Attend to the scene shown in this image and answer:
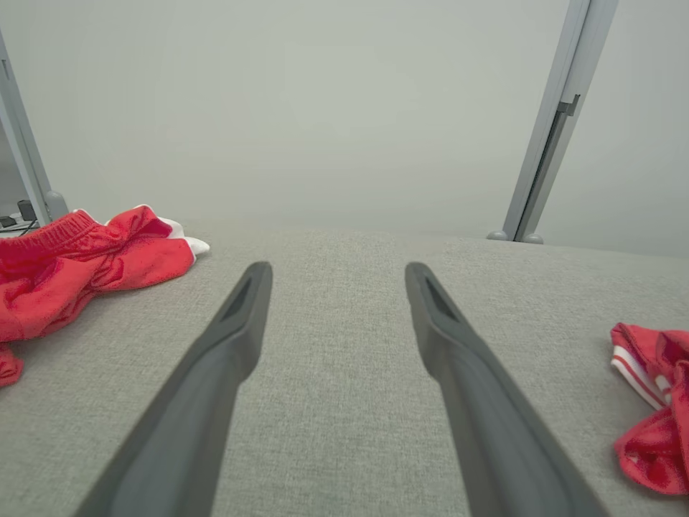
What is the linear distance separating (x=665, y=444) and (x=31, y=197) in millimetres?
1253

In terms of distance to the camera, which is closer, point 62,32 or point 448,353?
point 448,353

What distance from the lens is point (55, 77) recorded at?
636 mm

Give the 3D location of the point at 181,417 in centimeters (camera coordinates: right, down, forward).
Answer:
(-2.8, 2.8, 6.1)

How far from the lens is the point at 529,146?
60.7 centimetres

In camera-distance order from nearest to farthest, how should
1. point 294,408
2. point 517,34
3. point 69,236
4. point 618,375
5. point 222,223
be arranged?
point 294,408 < point 618,375 < point 69,236 < point 222,223 < point 517,34

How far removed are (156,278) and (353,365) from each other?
186 mm

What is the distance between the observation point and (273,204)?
72.5 centimetres

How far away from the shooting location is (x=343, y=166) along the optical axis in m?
0.665

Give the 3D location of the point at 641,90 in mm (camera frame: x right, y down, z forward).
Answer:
(484, -274, 536)

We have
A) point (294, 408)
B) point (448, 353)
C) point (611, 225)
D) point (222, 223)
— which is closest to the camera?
point (448, 353)

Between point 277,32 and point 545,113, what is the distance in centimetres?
47.0

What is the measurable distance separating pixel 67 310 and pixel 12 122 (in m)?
0.775

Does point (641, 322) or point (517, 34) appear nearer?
point (641, 322)

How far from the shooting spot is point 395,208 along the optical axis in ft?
2.286

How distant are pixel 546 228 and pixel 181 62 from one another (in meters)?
0.750

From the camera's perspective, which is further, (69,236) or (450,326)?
(69,236)

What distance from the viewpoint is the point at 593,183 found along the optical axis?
0.626 meters

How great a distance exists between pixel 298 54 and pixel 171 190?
0.388 metres

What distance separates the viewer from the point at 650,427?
7.25 inches

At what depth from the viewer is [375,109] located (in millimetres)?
604

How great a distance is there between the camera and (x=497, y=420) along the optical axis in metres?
0.061

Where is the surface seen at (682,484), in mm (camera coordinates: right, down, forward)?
(169, 114, 165)
